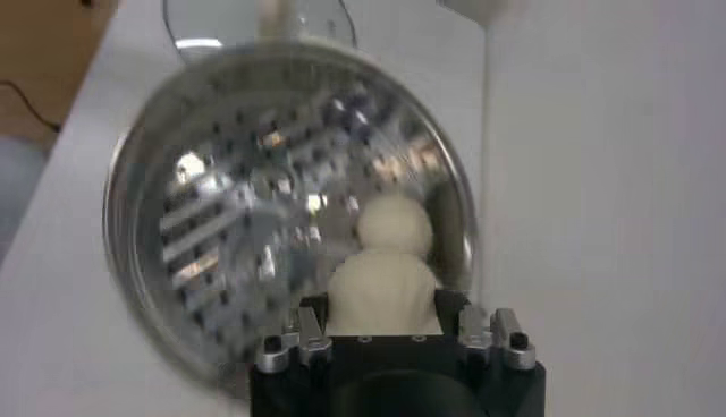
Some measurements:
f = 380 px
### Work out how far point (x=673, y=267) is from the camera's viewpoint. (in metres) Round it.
0.37 metres.

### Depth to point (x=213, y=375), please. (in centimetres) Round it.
28 centimetres.

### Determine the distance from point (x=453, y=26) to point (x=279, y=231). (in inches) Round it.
23 inches.

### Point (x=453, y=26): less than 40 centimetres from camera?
No.

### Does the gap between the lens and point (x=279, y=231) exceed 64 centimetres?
No.

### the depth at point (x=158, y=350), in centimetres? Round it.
27 centimetres.

